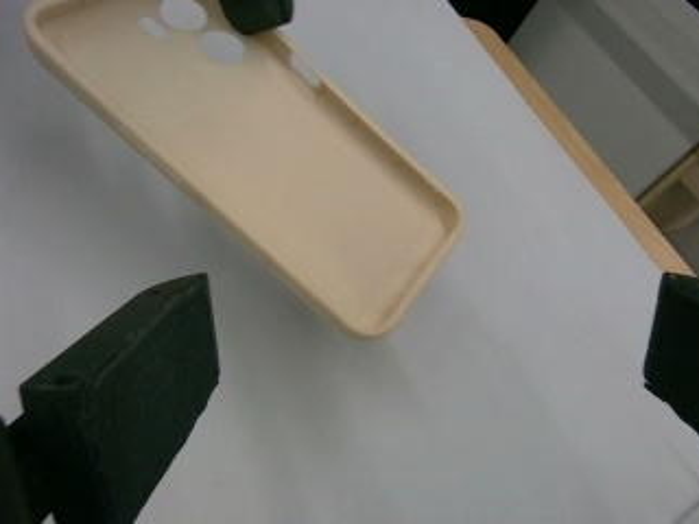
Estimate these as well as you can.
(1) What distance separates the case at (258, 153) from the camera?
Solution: It's 19.8 cm away.
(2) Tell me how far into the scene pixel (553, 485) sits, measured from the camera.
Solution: The depth is 22.9 cm.
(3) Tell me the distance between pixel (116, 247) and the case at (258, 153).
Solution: It comes to 8.4 cm.
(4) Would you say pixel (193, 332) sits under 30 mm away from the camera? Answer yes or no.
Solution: No
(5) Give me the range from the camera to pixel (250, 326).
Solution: 22.6 cm.
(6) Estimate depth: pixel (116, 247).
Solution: 22.7 cm or so.
